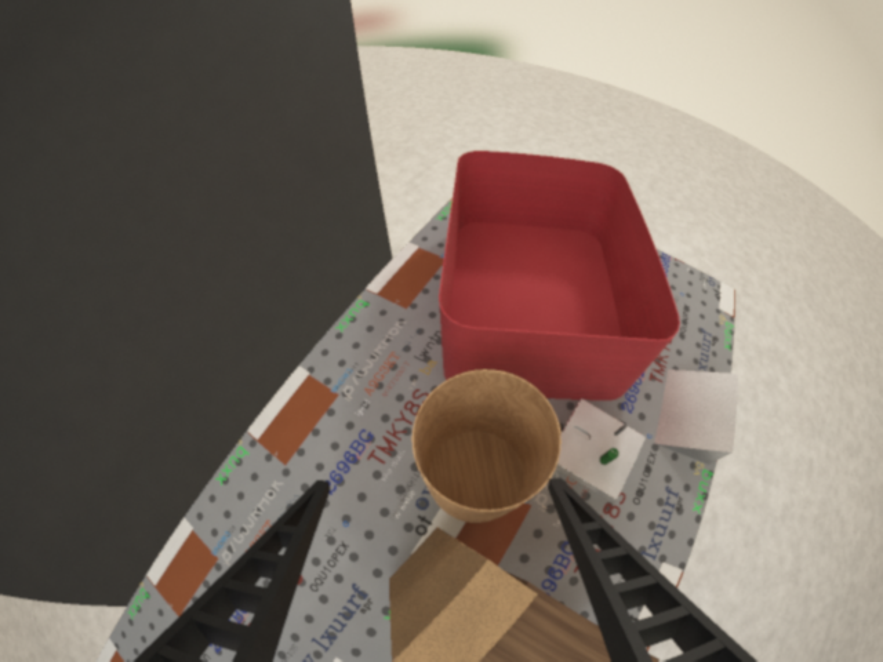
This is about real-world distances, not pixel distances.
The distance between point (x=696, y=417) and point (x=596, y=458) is 6 inches.
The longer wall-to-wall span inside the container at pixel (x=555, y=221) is 12 inches.
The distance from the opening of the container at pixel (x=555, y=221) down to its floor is 5 inches.
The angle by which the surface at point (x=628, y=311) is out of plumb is 0°.
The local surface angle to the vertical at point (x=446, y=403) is 0°.
